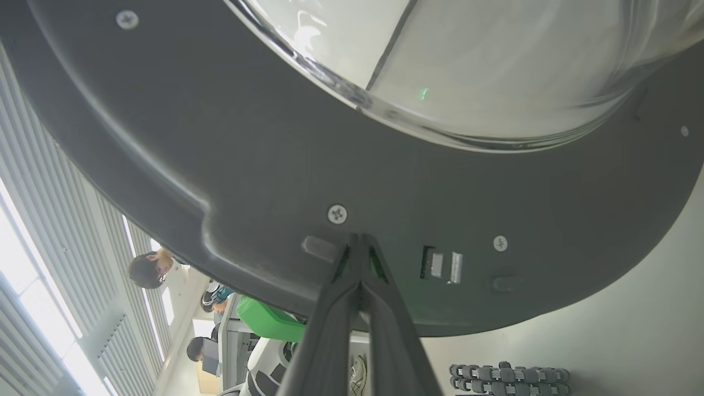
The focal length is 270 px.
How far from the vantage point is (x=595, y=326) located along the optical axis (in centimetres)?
42.0

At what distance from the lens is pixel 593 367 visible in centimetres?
40.5

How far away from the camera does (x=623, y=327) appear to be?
1.268 feet

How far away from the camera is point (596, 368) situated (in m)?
0.40

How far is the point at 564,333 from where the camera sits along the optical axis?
46.3 centimetres

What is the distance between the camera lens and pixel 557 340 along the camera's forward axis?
0.47 metres

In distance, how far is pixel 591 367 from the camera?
1.333ft

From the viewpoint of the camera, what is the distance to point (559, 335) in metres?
0.47
